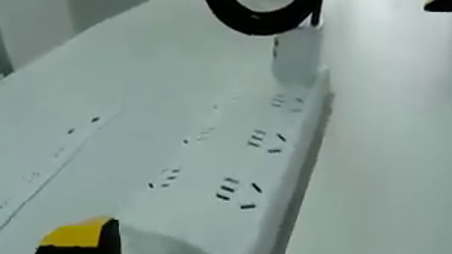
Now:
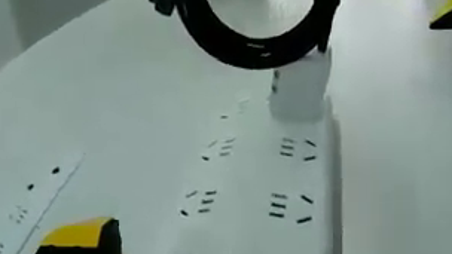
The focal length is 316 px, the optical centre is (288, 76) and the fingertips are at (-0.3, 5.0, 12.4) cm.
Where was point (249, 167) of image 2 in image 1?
[244, 111]
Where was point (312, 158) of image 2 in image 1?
[298, 110]
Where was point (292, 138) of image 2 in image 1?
[284, 95]
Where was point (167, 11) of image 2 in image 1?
out of view
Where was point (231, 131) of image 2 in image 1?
[240, 89]
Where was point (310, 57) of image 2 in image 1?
[302, 28]
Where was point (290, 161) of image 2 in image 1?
[278, 110]
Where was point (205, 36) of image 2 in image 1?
[221, 9]
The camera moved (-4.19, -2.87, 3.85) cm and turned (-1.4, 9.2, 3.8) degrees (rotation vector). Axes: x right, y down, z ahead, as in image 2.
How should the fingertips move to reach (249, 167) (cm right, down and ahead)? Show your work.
Match in image 1: (244, 111)
Lens distortion: small
Without the rotation = (244, 111) rotated by (1.4, -9.2, -3.8) degrees = (193, 109)
Shift in y = 109 - 167 = -58 px
Pixels from centre = 109 - 76 = 33 px
Depth = (focal length * move down - pixels from centre * move ahead) / shift = (316 * (-2.87) - 33 * 3.85) / (-58) = (-906.92 - 127.05) / (-58) = -1033.97 / (-58) = 17.8 cm
Right of the camera ≈ -2.3 cm
Down from the camera ≈ 5.3 cm
Offset = (right, down, depth) - fingertips = (-2.3, 5.3, 17.8) - (-0.3, 5.0, 12.4) = (-2.0, 0.3, 5.4) cm
Would the fingertips close on that exact spot? no
